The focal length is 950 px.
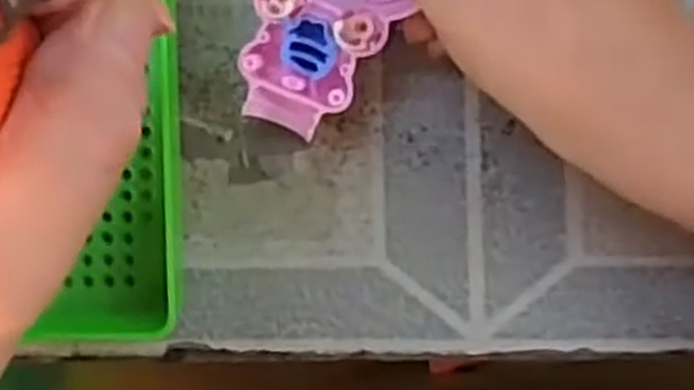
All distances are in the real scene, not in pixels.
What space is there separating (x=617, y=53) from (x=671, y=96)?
0.02m

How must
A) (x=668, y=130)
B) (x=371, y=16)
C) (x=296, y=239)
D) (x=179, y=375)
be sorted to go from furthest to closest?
1. (x=179, y=375)
2. (x=296, y=239)
3. (x=371, y=16)
4. (x=668, y=130)

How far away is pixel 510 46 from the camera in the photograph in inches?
10.15

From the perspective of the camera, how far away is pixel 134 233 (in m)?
0.31

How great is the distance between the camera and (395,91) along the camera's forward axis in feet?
1.05

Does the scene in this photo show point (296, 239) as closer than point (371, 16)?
No

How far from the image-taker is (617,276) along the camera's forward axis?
326 millimetres

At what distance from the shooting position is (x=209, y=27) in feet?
1.04

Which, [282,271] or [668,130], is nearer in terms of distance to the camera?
[668,130]

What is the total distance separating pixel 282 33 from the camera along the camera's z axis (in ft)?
0.96

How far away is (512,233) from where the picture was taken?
1.063ft

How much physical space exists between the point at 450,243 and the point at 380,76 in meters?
0.06

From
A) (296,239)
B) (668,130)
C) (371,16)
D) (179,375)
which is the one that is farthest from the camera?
(179,375)

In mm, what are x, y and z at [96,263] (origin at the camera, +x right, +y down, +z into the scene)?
(-83, 23, 310)

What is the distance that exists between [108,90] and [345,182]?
0.17 metres

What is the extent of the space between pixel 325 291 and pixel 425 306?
1.32 inches

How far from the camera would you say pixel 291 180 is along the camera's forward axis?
0.32m

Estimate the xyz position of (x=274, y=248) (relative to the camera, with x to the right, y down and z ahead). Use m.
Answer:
(-0.025, 0.018, 0.323)

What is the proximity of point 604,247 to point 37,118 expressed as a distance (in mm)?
221

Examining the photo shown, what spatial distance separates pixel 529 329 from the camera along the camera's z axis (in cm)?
32.6

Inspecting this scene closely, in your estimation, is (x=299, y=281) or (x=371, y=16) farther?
(x=299, y=281)

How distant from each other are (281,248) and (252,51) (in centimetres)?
6.9

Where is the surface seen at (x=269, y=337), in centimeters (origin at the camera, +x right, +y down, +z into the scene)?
(-2.7, 4.8, 32.4)
